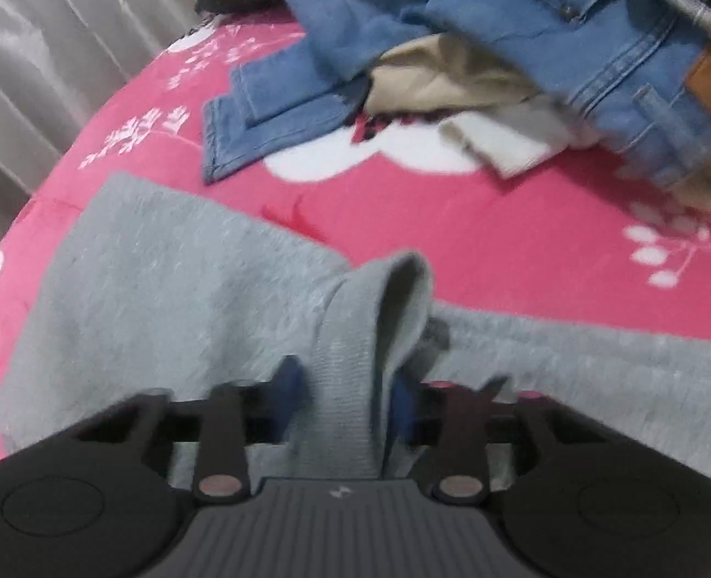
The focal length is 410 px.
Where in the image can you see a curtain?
(32, 41)

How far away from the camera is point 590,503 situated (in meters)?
0.048

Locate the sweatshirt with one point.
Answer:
[159,294]

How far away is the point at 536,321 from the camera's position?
154 mm

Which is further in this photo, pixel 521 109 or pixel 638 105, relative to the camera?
pixel 521 109

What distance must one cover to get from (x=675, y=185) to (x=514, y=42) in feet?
0.363

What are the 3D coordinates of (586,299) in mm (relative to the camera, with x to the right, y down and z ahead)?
(110, 5, 173)

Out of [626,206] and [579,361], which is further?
[626,206]

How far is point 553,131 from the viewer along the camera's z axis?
20.6cm

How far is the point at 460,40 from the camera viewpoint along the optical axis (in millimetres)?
219

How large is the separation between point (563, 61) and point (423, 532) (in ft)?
0.670

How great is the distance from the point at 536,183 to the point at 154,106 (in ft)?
1.643

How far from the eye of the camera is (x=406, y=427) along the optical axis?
0.100 m

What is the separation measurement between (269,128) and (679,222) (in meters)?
0.315

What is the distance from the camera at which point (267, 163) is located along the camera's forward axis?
307 mm

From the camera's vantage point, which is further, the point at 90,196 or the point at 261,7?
the point at 261,7

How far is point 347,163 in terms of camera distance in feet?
0.903

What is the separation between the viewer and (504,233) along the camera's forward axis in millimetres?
207

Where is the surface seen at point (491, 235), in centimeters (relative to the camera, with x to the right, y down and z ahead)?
(7.3, -2.9, 20.9)
